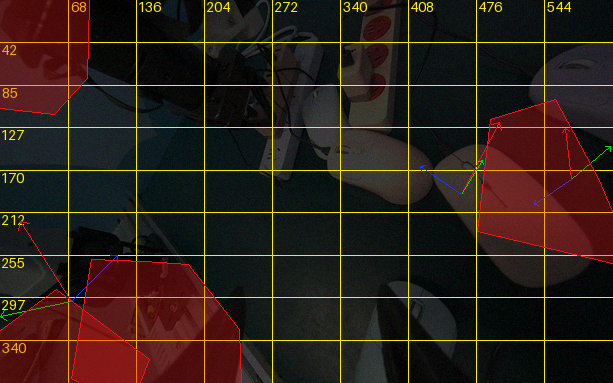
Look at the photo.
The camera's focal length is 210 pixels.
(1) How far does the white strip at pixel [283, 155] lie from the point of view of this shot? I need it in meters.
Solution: 0.310 m
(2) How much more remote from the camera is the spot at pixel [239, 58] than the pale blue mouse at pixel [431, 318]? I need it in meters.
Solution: 0.052 m
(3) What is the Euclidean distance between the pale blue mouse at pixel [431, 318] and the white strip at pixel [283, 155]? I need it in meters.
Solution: 0.237 m
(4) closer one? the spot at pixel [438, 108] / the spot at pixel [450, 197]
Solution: the spot at pixel [450, 197]
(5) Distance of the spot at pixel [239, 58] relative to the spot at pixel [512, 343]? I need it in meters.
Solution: 0.325 m
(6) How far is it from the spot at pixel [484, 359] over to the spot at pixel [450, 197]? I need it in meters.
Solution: 0.117 m
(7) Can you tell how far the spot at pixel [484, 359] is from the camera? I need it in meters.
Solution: 0.163 m
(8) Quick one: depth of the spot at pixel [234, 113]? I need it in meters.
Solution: 0.224 m
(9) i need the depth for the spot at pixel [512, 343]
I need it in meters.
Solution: 0.159 m
